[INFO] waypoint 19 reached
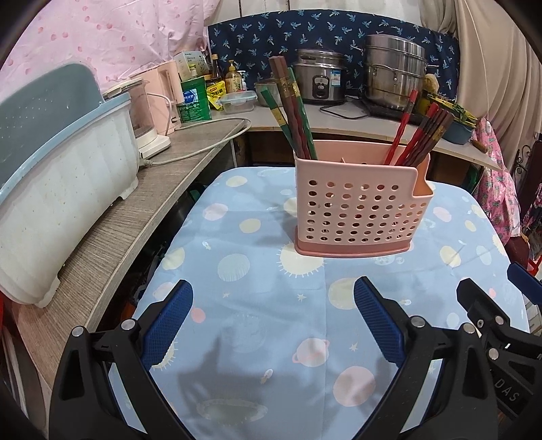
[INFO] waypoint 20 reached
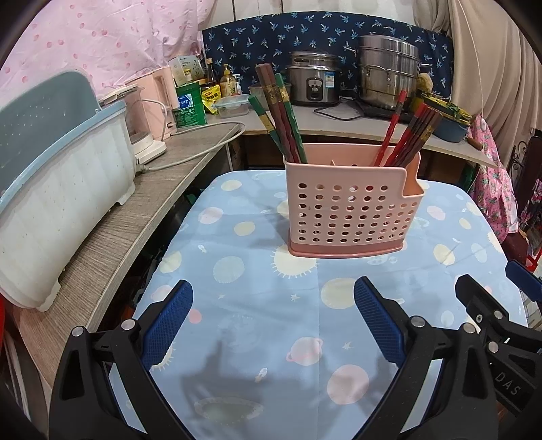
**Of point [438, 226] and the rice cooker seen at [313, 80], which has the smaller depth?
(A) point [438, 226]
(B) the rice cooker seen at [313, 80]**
A

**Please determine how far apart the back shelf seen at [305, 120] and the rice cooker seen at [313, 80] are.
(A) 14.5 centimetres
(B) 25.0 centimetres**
B

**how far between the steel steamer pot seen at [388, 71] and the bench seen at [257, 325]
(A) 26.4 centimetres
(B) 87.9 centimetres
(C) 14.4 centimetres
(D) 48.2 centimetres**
B

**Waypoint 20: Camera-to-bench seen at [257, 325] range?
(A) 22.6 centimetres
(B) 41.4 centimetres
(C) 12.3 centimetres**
A

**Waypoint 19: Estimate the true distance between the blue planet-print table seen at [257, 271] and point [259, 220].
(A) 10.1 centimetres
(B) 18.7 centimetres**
A

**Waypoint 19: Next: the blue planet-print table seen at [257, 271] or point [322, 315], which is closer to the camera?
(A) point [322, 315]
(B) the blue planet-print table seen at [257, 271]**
A

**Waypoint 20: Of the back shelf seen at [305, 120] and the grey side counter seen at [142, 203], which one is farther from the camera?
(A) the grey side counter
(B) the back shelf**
B

